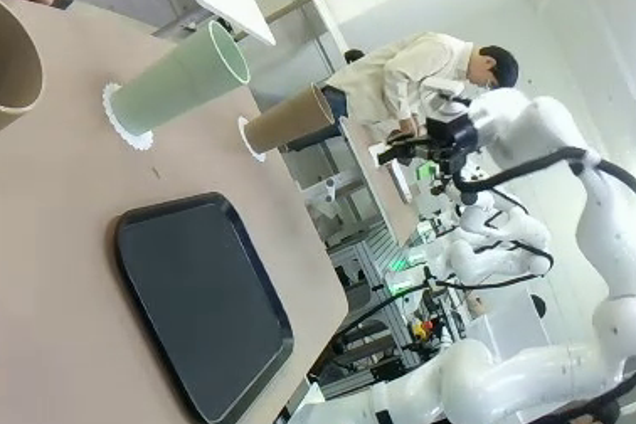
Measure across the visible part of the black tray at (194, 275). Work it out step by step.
Real size ≈ 26.1 cm
Edges: (159, 205), (255, 397)
Apparent size = √((255 - 159)² + (397 - 205)²) = 215 px
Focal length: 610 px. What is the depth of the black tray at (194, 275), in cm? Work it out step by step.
Depth = focal length × real size / apparent size = 610 × 26.1 / 215 = 74.1 cm
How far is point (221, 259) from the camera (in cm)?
81.5
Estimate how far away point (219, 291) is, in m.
0.779
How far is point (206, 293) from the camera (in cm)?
74.2
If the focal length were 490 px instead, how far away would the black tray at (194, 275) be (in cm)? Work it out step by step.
Depth = focal length × real size / apparent size = 490 × 26.1 / 215 = 59.5 cm
